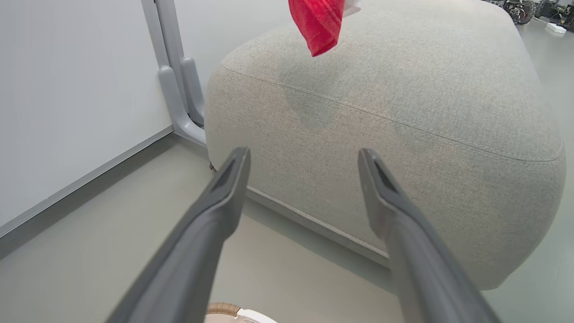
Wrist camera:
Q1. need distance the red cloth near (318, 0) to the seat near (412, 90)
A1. Looks like 179 mm.

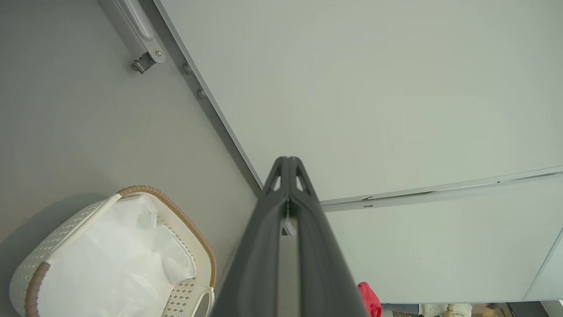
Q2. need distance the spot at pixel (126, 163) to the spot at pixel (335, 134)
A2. Looks like 589 mm.

